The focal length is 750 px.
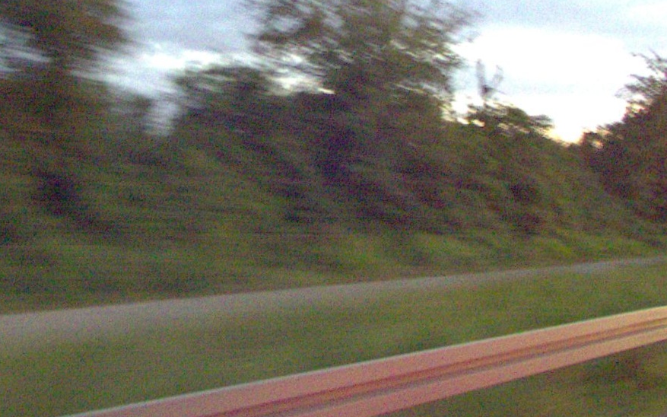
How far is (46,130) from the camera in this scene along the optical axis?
13641 millimetres

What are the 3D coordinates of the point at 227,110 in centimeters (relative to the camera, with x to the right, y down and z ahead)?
(-278, -243, 1943)

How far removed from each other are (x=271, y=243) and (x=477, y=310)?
7.62m

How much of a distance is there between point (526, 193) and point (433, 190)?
25.9ft

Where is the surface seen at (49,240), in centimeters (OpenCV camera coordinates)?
(-464, 51, 1183)

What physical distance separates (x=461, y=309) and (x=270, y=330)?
282 centimetres

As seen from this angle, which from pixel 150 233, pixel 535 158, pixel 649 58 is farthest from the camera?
pixel 649 58

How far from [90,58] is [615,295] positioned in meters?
11.0

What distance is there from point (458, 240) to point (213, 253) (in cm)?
836

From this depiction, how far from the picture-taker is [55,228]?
13.4 m

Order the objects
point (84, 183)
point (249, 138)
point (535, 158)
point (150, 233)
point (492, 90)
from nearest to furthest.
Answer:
point (150, 233), point (84, 183), point (249, 138), point (535, 158), point (492, 90)

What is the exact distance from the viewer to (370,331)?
7.78m

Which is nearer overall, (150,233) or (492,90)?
(150,233)

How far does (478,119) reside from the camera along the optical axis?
1319 inches

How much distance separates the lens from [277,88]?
68.6 feet

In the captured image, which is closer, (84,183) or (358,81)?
(84,183)

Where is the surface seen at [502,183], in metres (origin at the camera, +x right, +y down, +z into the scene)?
(5.54, -0.82, 26.52)

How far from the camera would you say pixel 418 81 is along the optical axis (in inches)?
894

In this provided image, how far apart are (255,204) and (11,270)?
6.45m

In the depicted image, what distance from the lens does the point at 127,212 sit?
1403 centimetres

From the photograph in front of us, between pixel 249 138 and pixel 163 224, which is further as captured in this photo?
pixel 249 138

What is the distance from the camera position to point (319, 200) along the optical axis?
19.2 meters

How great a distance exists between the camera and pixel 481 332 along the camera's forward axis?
884 centimetres
